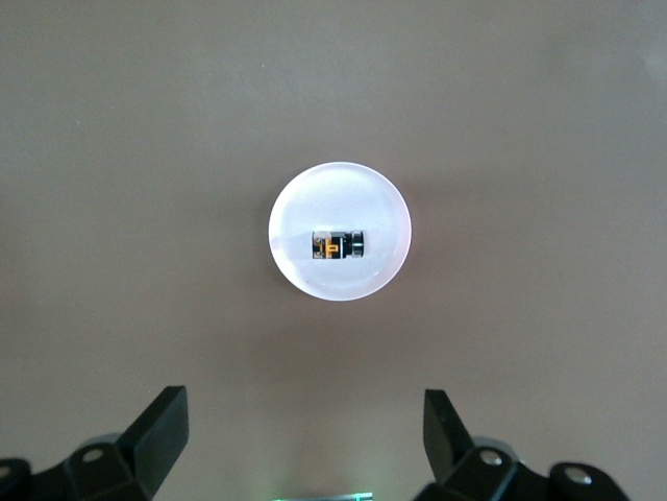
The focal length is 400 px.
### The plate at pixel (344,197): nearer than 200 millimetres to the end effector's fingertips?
no

